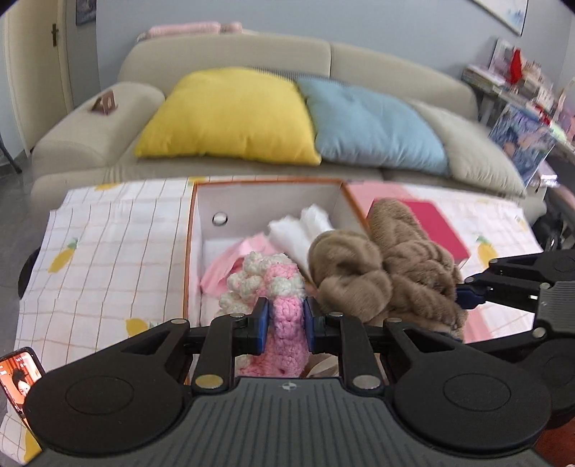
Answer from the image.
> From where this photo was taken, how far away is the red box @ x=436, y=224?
Depth: 33.5 centimetres.
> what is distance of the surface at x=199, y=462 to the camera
Approximately 3.4 centimetres.
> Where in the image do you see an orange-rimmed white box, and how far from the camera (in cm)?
x=264, y=199, 37.7 centimetres
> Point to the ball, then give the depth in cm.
The camera can't see the ball from here.
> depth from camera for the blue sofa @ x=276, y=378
I'd need a view that shows the blue sofa, and this one doesn't.
